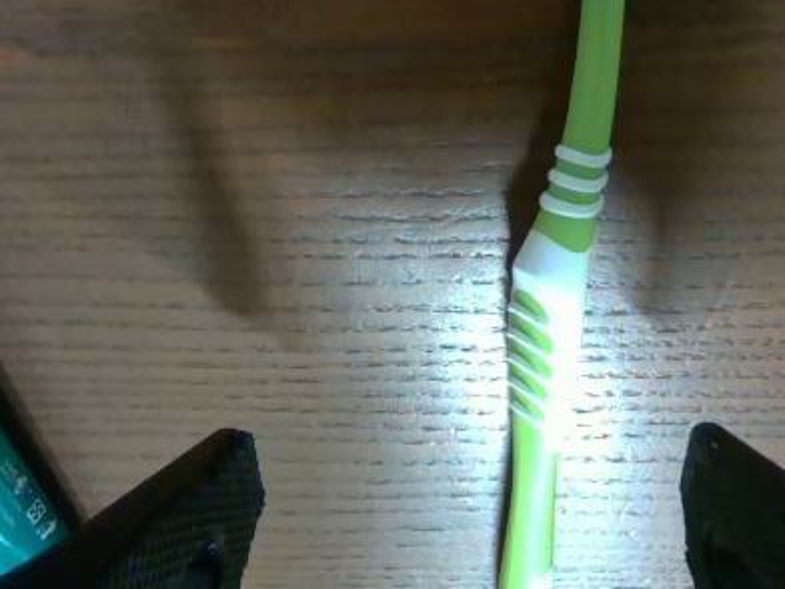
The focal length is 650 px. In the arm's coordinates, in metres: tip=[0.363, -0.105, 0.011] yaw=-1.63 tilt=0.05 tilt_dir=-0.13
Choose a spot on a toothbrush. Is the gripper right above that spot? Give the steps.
Toothbrush: pixel (559, 271)
Going straight down, the gripper lands at: (447, 373)
Gap right in the picture ≈ 0.017 m
Gap up in the picture ≈ 0.023 m
Picture right, in the arm's axes = (cos(yaw), sin(yaw)) = (cos(-1.63), sin(-1.63)) = (-0.059, -0.998)
Picture up, in the arm's axes = (-sin(yaw), cos(yaw)) = (0.998, -0.059)
Move = gap right · picture right + gap up · picture up = 0.017 · (-0.059, -0.998) + 0.023 · (0.998, -0.059) = (0.022, -0.018) m
Goal = tip + move = (0.363, -0.105) + (0.022, -0.018) = (0.385, -0.123) m
Distance to move = √(0.022² + (-0.018)²) = 0.028 m
Lined up (within 0.02 m)? 0.028 ≥ 0.02, so no
